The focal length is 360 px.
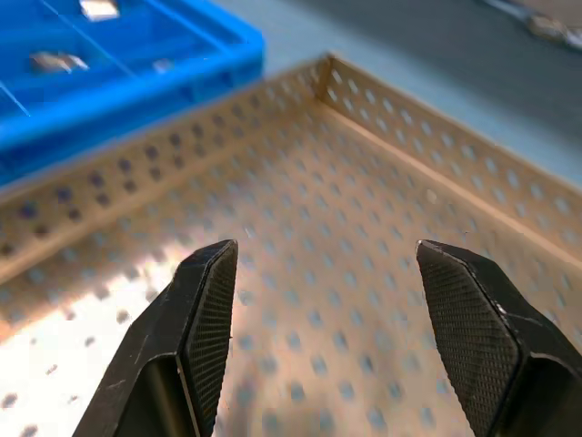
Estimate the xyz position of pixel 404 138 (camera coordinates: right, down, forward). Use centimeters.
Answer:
(7.9, -5.4, 24.1)

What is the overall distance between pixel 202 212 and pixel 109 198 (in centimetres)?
4.5

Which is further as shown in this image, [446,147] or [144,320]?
[446,147]

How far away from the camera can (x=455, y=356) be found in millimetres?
80

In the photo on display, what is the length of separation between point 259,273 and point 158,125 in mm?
87

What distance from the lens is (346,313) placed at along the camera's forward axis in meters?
0.17

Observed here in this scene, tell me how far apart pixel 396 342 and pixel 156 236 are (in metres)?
0.12

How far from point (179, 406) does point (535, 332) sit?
0.06 m

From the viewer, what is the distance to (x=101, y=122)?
15.5 cm

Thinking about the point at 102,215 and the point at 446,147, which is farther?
the point at 446,147

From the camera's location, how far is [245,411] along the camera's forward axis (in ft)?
0.45

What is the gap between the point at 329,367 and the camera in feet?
0.50

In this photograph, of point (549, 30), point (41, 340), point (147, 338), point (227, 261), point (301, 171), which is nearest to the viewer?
point (147, 338)

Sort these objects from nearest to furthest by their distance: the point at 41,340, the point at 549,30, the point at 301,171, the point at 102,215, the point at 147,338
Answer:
the point at 147,338 → the point at 41,340 → the point at 102,215 → the point at 301,171 → the point at 549,30

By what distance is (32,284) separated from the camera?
15.3 centimetres

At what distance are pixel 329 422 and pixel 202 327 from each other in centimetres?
9.6

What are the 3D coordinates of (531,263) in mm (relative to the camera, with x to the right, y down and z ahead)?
(139, 25, 202)

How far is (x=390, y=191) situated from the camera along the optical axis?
22.4 centimetres

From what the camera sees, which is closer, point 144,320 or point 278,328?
point 144,320

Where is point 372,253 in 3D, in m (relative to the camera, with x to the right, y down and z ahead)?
(0.046, 0.018, 0.193)

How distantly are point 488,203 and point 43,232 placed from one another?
0.24 meters

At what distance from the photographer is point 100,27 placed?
242 millimetres

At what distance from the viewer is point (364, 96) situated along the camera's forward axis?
0.807 feet
